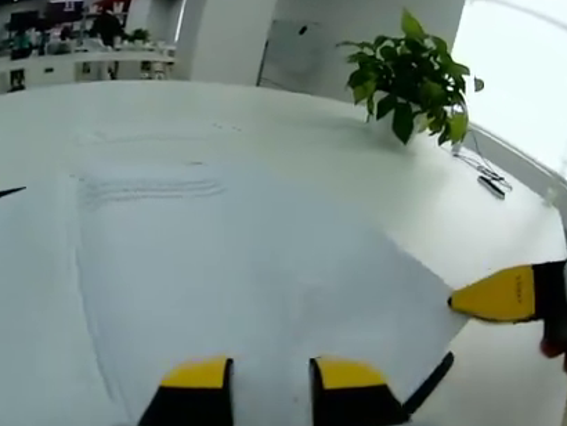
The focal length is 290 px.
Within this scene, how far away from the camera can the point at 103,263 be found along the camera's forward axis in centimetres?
15.7

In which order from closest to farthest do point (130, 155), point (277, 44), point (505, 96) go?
point (130, 155)
point (505, 96)
point (277, 44)

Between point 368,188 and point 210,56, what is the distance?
2.604 meters

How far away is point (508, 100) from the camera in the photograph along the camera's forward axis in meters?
1.591

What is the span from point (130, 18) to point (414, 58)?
6596 millimetres

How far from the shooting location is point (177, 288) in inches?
6.29

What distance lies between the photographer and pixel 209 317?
14.8 cm

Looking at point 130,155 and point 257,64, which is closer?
point 130,155

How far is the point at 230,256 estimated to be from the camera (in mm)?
196

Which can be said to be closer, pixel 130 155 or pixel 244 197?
pixel 244 197

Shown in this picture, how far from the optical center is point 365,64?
0.699 m

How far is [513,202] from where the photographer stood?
692 mm

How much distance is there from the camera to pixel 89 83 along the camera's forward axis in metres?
0.694

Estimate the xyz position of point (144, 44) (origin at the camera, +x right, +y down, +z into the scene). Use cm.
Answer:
(-236.9, -295.6, 402.7)

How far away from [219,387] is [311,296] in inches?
4.25

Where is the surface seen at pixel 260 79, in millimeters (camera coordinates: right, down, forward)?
(-287, -1759, 3544)

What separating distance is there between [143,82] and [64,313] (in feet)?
2.895

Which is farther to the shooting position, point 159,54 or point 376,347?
point 159,54

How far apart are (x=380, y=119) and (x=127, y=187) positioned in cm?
64.0

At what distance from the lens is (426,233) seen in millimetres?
330

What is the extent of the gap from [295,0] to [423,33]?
3116 millimetres

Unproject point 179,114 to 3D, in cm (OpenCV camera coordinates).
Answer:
(-19.8, -19.1, 51.0)

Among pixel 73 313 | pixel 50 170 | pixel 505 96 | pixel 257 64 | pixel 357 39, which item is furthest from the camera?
pixel 257 64
